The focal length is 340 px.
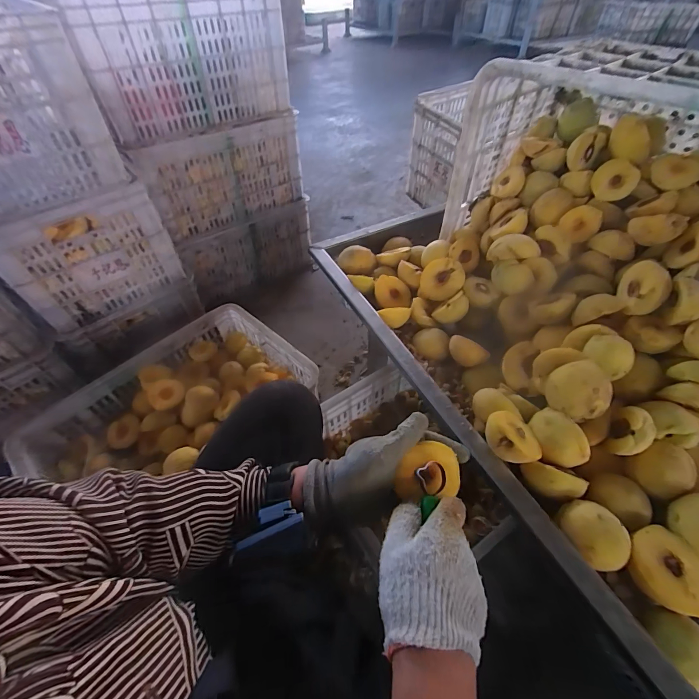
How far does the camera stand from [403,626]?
0.244m

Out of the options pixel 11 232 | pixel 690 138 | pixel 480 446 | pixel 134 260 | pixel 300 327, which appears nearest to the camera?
pixel 480 446

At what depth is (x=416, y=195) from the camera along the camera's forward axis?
1.180 metres

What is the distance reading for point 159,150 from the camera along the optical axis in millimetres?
884

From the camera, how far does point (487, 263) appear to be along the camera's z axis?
667 millimetres

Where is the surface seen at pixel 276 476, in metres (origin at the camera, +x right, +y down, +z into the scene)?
(-0.072, 0.126, 0.339)

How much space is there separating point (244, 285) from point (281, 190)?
1.221 ft

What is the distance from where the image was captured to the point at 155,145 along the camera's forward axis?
2.872 ft

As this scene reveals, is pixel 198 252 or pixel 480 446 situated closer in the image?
pixel 480 446

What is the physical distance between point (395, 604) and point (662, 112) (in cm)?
81.6

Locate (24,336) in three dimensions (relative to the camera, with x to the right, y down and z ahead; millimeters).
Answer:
(-718, -28, 756)

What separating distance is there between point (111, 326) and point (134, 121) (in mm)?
509

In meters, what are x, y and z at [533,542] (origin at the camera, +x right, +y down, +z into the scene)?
(0.367, 0.385, 0.683)

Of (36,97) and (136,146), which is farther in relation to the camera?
(136,146)

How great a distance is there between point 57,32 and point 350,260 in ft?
1.997

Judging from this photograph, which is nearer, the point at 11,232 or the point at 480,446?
the point at 480,446

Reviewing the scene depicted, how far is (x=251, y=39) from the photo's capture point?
0.917 metres

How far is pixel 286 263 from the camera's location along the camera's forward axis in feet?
4.370

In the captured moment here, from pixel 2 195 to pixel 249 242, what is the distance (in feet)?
2.134

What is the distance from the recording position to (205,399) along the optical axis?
73.5 centimetres

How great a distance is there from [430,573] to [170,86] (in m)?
1.108

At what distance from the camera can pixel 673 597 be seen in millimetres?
341

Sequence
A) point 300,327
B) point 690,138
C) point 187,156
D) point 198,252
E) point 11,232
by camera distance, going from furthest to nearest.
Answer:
point 300,327
point 198,252
point 187,156
point 11,232
point 690,138
